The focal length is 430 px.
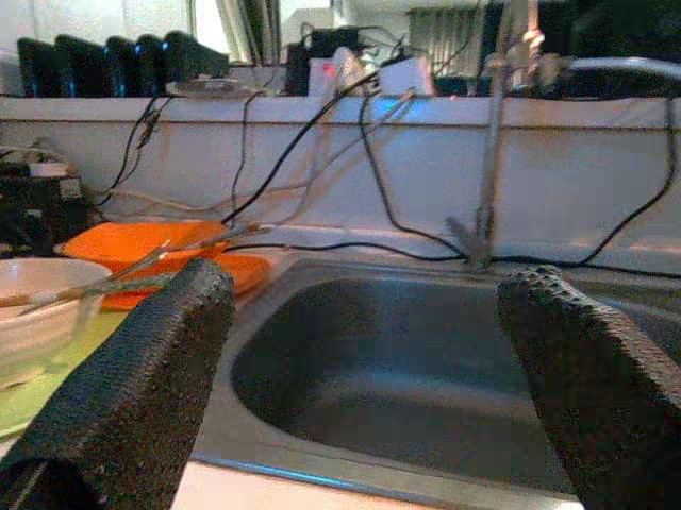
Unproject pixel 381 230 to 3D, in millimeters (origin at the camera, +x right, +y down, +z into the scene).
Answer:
(61, -29, 647)

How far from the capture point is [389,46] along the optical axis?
621mm

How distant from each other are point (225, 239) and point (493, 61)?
0.305m

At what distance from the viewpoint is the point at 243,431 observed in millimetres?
264

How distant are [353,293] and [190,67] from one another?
1.554ft

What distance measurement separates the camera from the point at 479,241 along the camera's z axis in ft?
1.791

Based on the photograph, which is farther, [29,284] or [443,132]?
[443,132]

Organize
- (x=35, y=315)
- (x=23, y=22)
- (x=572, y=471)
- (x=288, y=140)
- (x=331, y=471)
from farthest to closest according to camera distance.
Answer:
1. (x=23, y=22)
2. (x=288, y=140)
3. (x=35, y=315)
4. (x=331, y=471)
5. (x=572, y=471)

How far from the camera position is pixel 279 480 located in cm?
22.6

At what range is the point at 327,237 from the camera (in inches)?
26.14

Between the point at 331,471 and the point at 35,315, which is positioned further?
the point at 35,315

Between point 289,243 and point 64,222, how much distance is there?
365 millimetres

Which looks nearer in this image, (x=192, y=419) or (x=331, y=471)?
(x=192, y=419)

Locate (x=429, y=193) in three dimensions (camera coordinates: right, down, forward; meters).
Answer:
(0.125, -0.079, 0.607)

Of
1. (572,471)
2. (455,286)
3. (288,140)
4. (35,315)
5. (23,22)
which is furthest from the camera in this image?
(23,22)

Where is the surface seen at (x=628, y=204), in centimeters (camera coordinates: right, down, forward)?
(37.8, -5.9, 56.1)

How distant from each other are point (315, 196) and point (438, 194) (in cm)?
18.3

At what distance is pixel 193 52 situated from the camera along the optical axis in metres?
0.715

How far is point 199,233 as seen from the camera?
1.861ft

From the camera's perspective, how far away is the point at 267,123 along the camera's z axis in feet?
2.083

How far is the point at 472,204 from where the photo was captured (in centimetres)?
59.6

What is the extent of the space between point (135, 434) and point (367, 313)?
0.521 meters

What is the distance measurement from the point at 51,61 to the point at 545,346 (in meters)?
0.936
